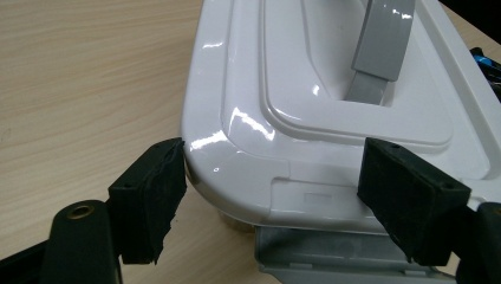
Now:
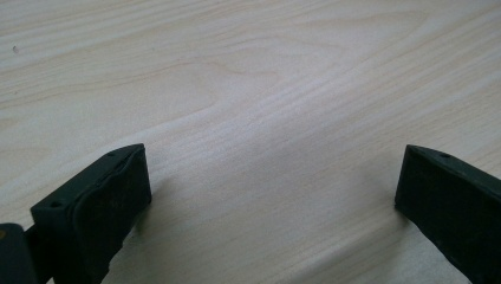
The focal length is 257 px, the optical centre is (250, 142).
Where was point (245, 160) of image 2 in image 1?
out of view
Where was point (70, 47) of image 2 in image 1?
[22, 224]
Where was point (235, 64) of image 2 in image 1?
hidden
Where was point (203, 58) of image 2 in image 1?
hidden
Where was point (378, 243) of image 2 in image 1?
out of view
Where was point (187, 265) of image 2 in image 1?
out of view
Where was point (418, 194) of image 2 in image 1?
on the gripper
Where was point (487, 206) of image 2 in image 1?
on the gripper
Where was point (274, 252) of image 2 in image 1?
out of view
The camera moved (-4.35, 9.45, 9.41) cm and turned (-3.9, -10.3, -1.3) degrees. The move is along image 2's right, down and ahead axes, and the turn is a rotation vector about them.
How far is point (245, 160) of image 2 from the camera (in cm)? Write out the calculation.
In image 1: out of view, so can't triangulate
Estimated depth ≈ 10.7 cm
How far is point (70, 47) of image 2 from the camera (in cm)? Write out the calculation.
In image 1: (22, 224)
Lens distortion: small
Corrected for the turn = (22, 224) rotated by (3.9, 10.3, 1.3) degrees = (95, 192)
Disparity in y = 192 - 47 = 145 px
Pixels from centre = 192 - 142 = 50 px
Depth = (focal length · move down - pixels from centre · move ahead) / disparity = (257 · 9.45 - 50 · 9.41) / 145 = (2428.65 - 470.5) / 145 = 1958.15 / 145 = 13.5 cm
